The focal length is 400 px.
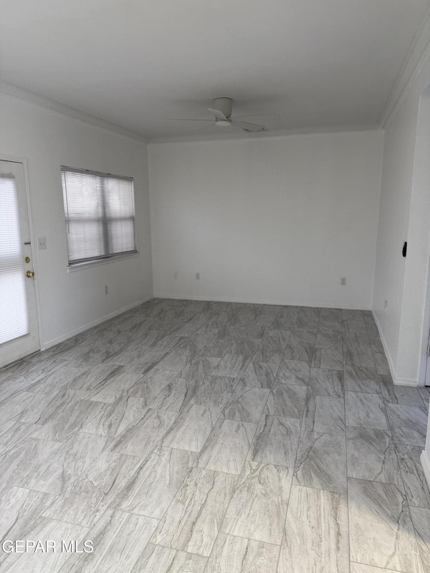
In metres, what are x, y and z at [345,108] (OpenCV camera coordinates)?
(1.45, -1.98, 4.45)

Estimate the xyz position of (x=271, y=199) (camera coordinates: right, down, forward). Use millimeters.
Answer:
(837, -1303, 5961)

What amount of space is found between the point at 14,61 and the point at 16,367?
259cm

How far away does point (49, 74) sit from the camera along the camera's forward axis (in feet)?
10.9

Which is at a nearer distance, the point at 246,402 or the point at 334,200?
the point at 246,402

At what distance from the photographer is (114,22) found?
243 cm

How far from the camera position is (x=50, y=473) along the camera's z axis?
2236 millimetres

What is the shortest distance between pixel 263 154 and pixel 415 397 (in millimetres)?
4039

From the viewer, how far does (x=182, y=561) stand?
5.44 ft

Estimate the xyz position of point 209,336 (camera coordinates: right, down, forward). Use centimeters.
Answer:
(-6, 58, 465)

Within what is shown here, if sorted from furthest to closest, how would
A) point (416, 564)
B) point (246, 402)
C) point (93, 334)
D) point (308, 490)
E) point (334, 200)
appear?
point (334, 200) > point (93, 334) > point (246, 402) > point (308, 490) > point (416, 564)

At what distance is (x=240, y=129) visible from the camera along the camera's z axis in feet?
18.0

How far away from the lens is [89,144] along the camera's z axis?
15.9ft

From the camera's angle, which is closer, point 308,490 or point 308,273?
point 308,490

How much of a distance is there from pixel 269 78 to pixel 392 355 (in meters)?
2.68

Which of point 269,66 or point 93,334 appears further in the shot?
point 93,334

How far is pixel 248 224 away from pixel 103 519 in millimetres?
4801

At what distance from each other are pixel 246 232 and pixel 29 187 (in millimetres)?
3196

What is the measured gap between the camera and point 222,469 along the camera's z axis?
226 cm

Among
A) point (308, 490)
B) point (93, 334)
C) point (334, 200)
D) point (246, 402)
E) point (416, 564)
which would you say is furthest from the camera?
point (334, 200)

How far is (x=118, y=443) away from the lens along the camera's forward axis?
8.27 ft

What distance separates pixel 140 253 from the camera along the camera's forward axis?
20.4 feet

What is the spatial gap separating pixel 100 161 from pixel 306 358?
3485 mm
